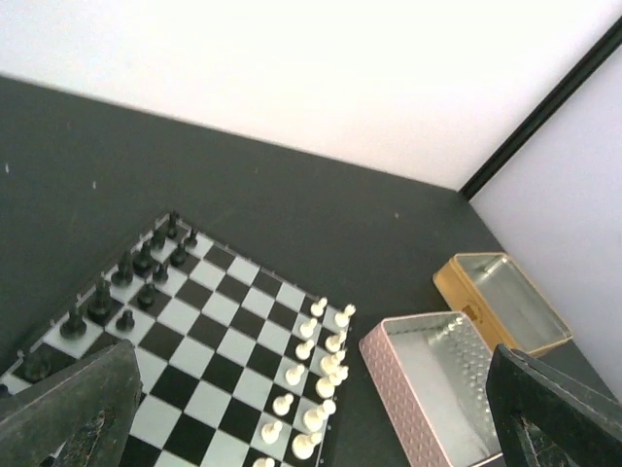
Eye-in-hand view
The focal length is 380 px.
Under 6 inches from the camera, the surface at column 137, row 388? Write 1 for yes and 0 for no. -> 1
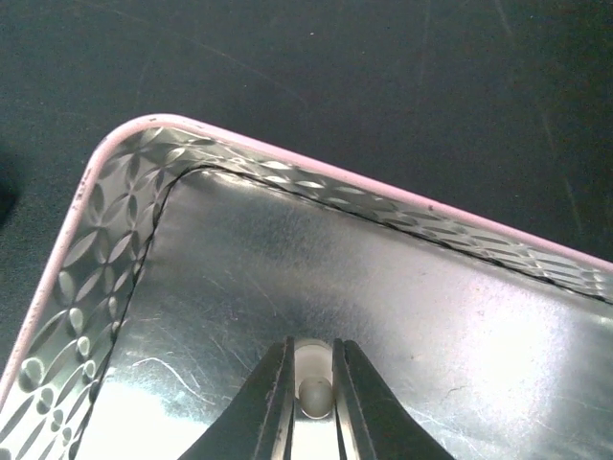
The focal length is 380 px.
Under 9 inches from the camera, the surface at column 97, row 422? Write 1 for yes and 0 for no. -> 1
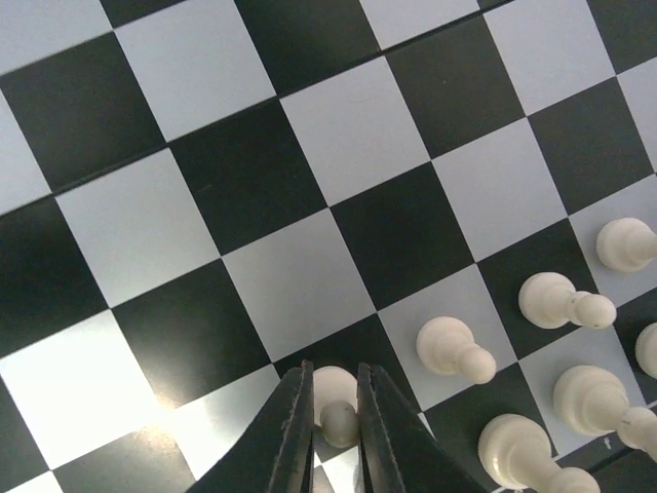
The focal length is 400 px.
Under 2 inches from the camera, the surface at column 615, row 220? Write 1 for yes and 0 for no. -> 0
